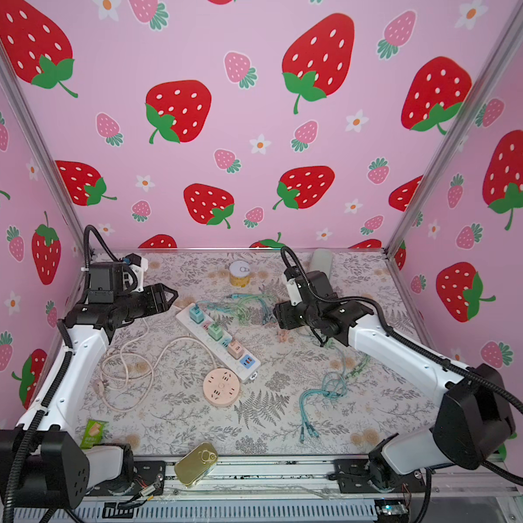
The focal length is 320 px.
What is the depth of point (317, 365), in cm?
94.4
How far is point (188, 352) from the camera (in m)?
0.970
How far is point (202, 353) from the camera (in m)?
0.966
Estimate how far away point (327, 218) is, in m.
1.176
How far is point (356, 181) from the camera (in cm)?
106.1
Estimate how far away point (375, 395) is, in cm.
88.9
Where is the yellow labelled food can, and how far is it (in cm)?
(239, 271), 110.5 cm
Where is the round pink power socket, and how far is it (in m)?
(221, 386), 0.873 m
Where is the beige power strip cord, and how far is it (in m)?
(148, 394), 0.889 m
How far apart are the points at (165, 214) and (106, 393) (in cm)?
62.8
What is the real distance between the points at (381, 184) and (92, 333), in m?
1.006
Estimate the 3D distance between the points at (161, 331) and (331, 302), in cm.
56.6
